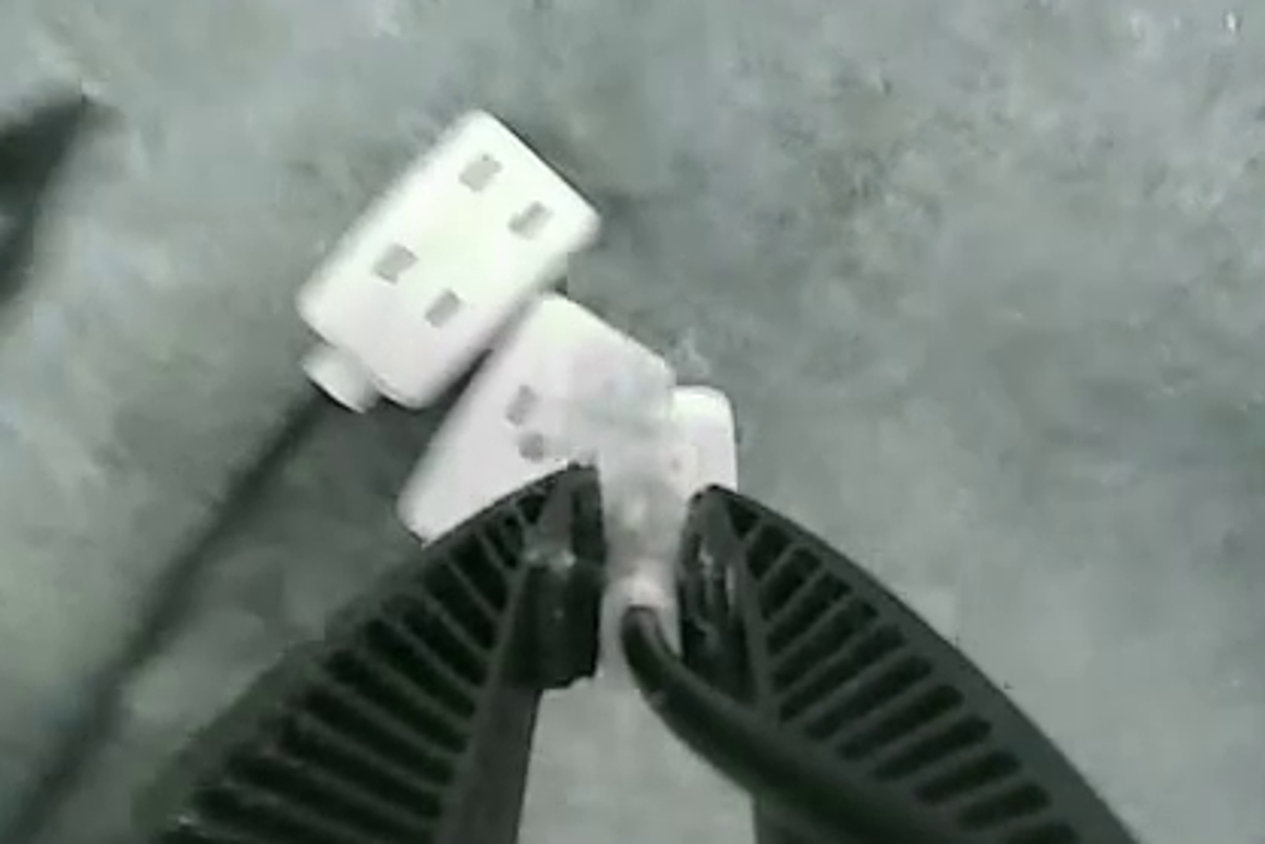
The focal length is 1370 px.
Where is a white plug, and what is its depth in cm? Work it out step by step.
Pixel: (480, 223)
Endpoints: (324, 386), (541, 161)
Span in pixels = √((541 - 324)² + (386 - 161)²) = 313 px
Actual span ≈ 5.7 cm
Distance = focal length · actual span / span in pixels = 1370 · 5.7 / 313 = 24.9 cm
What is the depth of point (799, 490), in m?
0.266
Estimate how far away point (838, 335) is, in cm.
26.5
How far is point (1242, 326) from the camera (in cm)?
26.6
